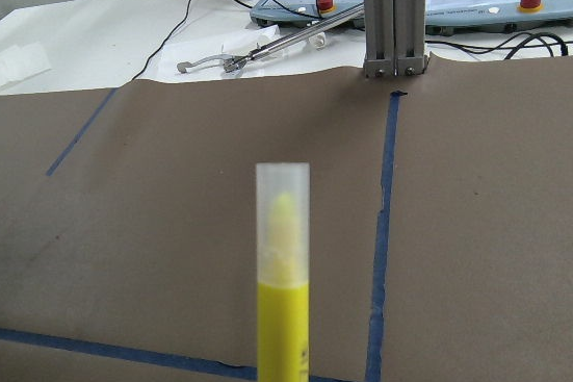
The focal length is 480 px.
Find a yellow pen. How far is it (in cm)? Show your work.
Location: (283, 182)
Edges: (258, 307), (308, 307)
Size in the image = 308 - 258 = 50 px
Actual size: about 1.4 cm
Depth = focal length * actual size / size in the image = 480 * 1.4 / 50 = 13.4 cm
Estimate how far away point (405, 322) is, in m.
0.34
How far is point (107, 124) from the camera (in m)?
0.64
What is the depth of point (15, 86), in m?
1.07
